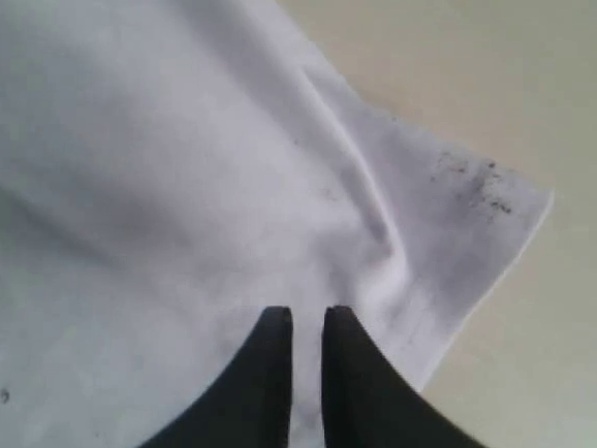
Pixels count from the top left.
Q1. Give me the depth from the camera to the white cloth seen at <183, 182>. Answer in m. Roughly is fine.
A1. 0.15 metres

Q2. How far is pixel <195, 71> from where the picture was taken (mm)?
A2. 153 millimetres

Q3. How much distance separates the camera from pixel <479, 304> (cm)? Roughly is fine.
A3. 17 centimetres

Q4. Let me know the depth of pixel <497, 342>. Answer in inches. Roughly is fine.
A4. 7 inches

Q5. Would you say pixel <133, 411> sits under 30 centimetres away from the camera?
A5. Yes

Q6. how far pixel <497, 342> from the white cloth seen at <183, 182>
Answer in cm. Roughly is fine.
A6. 11 centimetres

